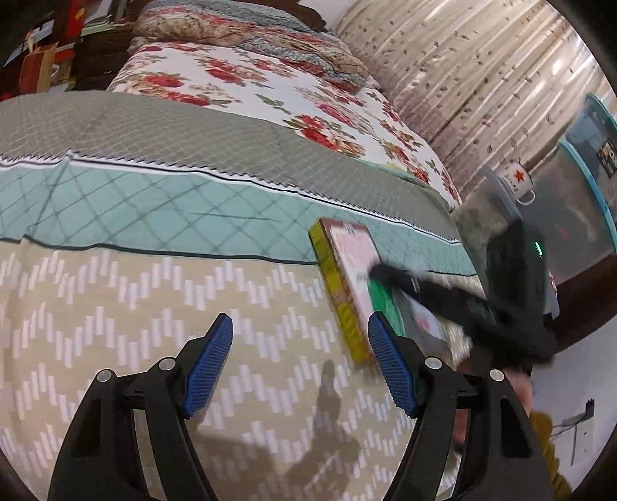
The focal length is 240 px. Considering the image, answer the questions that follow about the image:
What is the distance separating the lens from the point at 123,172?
0.138 m

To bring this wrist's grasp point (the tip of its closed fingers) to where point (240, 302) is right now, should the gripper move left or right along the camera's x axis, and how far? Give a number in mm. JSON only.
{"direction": "left", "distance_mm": 39}

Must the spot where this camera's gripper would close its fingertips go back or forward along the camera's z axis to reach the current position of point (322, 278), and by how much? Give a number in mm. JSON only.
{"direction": "forward", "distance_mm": 62}

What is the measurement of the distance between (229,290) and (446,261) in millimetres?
385

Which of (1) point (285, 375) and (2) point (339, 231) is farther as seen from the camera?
(2) point (339, 231)

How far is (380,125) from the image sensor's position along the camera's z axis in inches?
37.88

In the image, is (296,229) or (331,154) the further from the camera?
(331,154)

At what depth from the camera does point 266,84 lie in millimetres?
596

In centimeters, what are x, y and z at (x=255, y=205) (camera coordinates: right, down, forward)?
(-4.0, -4.6, 19.5)

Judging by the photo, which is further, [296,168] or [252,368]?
[296,168]

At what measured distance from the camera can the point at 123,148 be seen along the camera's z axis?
0.149m

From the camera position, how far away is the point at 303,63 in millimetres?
931

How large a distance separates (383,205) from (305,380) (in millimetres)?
285

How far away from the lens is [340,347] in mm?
165

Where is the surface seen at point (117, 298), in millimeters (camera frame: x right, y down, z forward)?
(-103, 22, 101)

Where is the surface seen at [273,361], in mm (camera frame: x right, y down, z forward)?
(-18, 62, 134)

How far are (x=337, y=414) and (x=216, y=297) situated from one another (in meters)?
0.112

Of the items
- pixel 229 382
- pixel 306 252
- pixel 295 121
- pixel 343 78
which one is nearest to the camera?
pixel 229 382

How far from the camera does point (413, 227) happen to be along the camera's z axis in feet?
1.179

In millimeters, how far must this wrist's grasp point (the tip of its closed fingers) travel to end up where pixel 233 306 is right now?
44

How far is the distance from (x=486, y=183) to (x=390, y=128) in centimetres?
70.9

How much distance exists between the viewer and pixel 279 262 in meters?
0.178

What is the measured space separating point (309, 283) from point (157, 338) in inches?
4.57

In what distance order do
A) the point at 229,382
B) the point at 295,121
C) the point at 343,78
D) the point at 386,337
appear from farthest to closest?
the point at 343,78 > the point at 295,121 > the point at 229,382 > the point at 386,337

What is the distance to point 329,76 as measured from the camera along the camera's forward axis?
3.313ft

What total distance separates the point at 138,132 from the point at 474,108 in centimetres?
147.0

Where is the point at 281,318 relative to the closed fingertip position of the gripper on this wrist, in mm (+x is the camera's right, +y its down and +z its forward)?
(-14, 4, 23)
